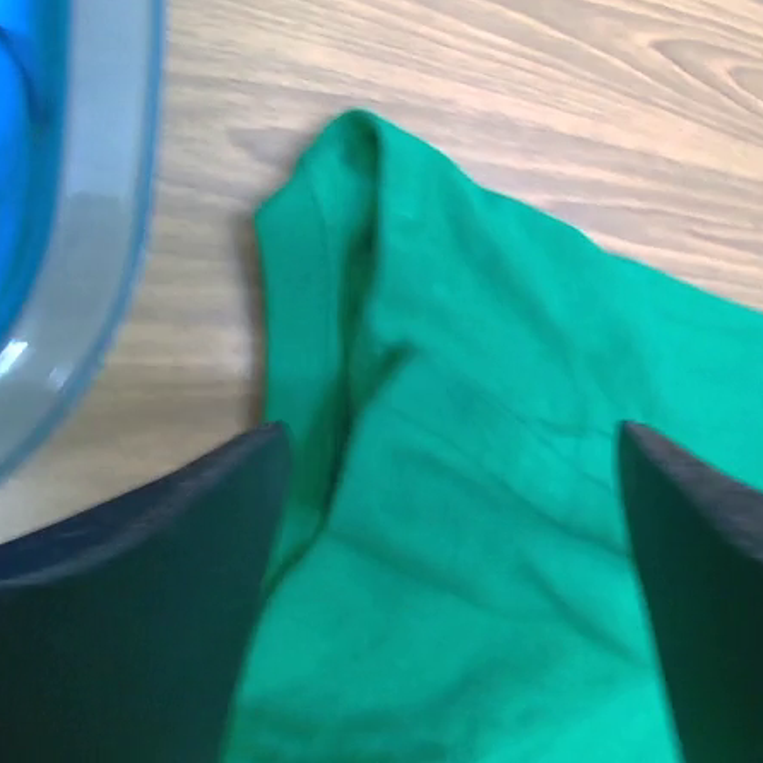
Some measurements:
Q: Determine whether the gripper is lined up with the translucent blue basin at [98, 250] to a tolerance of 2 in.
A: no
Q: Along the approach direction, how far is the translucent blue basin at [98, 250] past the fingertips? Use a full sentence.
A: Along the tool axis, the translucent blue basin at [98, 250] sits beyond the tool tip by 1.4 cm.
